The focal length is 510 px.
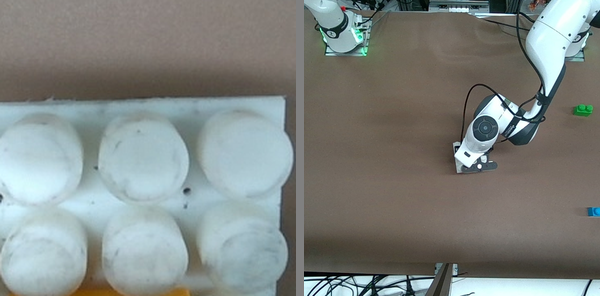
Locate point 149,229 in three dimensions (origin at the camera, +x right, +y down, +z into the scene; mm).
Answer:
(0, 24, 154)

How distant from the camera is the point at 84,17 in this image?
0.531 ft

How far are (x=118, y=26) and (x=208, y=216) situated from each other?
2.67 inches

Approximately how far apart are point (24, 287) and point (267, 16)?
0.380ft

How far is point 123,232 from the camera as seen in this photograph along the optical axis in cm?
15.4

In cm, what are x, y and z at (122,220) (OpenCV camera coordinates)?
(-0.8, 2.2, 15.7)

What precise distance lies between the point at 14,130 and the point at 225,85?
2.82 inches

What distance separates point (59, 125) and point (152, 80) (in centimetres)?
3.7

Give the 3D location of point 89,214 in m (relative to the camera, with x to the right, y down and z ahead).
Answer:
(-0.019, 0.021, 0.163)

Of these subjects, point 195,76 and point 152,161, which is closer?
point 152,161

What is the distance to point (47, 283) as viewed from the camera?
153mm

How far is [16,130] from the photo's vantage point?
0.486 feet

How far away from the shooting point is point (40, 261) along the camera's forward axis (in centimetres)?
15.3

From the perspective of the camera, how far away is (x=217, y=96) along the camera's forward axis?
17.3 cm

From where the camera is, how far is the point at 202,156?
15.6 cm

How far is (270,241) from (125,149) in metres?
0.053

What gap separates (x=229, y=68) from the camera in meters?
0.171

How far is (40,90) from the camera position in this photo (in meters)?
0.167

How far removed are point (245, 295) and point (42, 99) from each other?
0.093 metres
